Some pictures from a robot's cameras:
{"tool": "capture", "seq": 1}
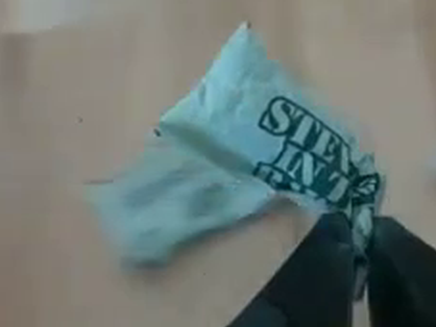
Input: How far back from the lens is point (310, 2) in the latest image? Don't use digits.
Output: sixteen centimetres
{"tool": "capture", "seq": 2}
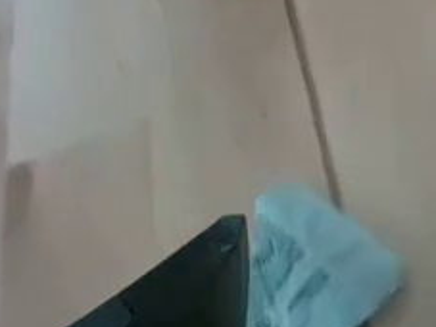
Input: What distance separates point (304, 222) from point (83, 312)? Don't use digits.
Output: six centimetres
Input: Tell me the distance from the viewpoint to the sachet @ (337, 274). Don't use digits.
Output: twelve centimetres
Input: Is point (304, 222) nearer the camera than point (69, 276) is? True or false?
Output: true
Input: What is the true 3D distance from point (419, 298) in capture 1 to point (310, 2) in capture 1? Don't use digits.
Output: eleven centimetres
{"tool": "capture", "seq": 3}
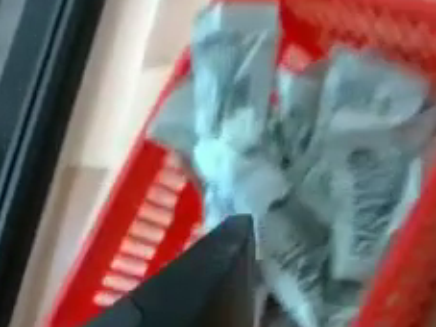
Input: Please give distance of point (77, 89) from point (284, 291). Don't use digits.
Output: twenty-two centimetres
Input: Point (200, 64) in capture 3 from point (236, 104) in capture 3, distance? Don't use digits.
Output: two centimetres
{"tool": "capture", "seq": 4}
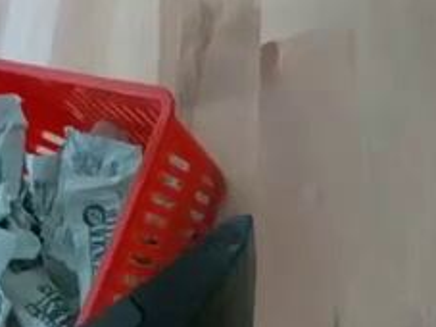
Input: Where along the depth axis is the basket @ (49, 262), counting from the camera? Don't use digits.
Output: twenty-five centimetres
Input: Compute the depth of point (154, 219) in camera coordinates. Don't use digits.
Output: twenty-one centimetres
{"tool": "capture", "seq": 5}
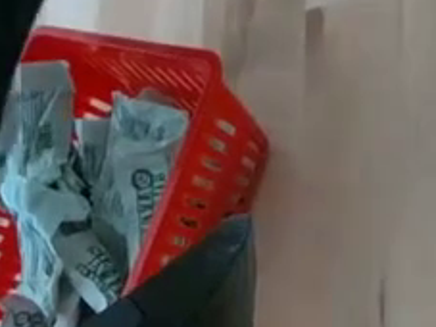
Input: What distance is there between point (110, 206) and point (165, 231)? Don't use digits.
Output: five centimetres
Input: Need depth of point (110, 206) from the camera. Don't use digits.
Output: twenty-five centimetres
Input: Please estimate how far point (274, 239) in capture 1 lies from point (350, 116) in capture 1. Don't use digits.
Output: three centimetres
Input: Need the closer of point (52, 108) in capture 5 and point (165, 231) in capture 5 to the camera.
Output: point (165, 231) in capture 5
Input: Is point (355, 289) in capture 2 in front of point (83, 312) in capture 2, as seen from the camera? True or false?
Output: true
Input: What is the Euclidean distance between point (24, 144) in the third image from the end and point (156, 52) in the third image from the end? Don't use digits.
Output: nine centimetres
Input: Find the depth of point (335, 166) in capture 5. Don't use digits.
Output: twenty-three centimetres
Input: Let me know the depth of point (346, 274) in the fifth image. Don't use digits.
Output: twenty-two centimetres
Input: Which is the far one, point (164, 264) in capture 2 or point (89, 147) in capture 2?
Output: point (89, 147) in capture 2
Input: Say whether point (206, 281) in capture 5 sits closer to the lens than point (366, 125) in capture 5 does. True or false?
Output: true
